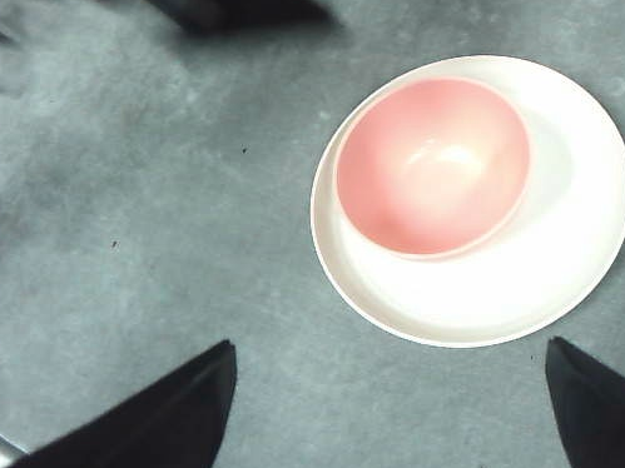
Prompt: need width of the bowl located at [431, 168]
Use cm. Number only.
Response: 12.0

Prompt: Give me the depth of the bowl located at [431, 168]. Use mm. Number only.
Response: 400

